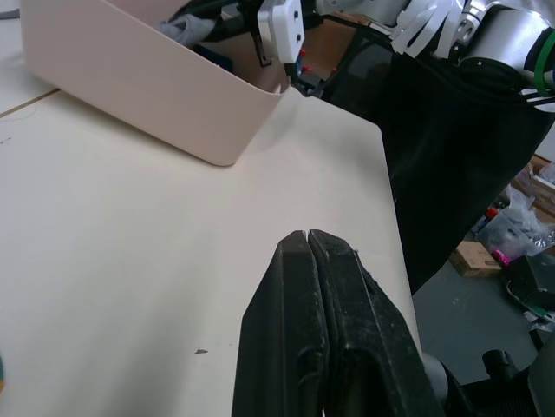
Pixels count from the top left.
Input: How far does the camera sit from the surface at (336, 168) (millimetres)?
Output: approximately 447 millimetres
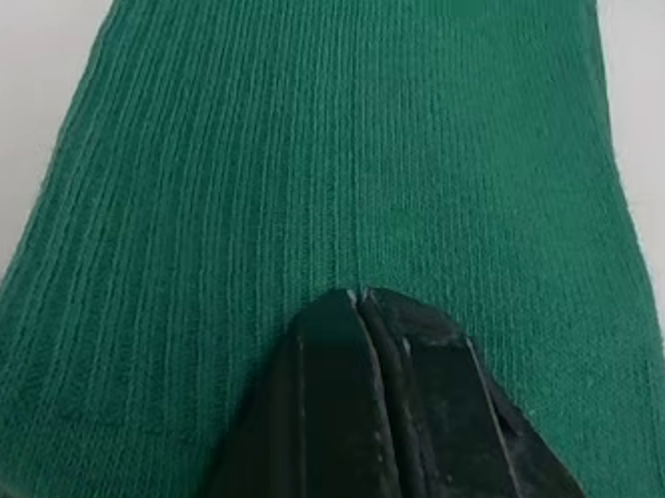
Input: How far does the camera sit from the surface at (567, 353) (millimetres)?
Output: approximately 104 millimetres
